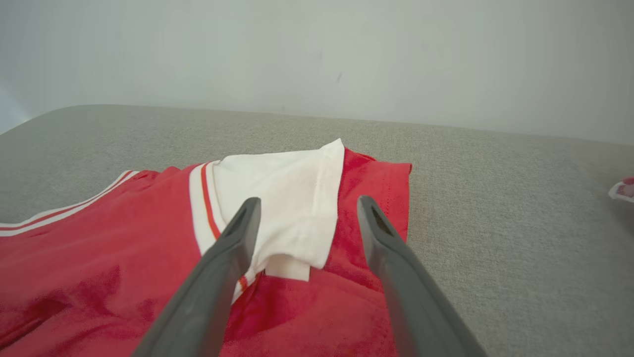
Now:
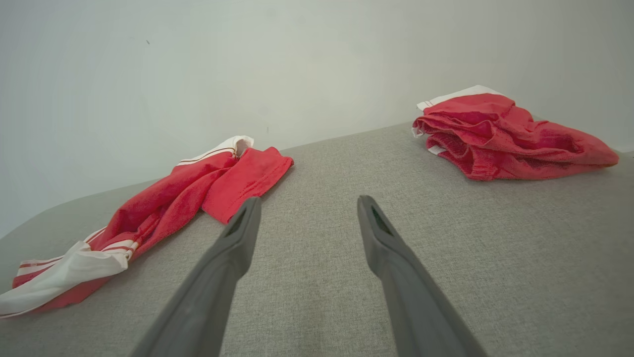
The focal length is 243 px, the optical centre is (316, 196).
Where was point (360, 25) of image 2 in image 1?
out of view
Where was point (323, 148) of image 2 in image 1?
[431, 148]
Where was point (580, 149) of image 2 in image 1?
out of view
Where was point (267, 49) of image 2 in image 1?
out of view
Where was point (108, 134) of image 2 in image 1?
[141, 35]
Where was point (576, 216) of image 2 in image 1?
out of view
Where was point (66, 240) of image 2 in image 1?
[50, 188]
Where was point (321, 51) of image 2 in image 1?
out of view
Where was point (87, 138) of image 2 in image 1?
[118, 36]
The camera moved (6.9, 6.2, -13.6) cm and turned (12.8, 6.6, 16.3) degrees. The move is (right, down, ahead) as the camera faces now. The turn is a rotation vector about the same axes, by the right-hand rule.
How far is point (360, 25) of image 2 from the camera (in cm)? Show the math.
In image 1: out of view, so can't triangulate
Estimated depth ≈ 48.3 cm
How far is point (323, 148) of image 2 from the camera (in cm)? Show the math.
In image 1: (431, 148)
Lens distortion: small
With the camera's turn undone = (431, 148) rotated by (-12.8, -6.6, -16.3) degrees = (387, 179)
Parallax in x = 387 - 323 = 64 px
Pixels from centre = 387 - 316 = 71 px
Depth = (focal length * move right - pixels from centre * move ahead) / parallax = (243 * 6.9 - 71 * (-13.6)) / 64 = (1676.7 - (-965.6)) / 64 = 2642.3 / 64 = 41.3 cm
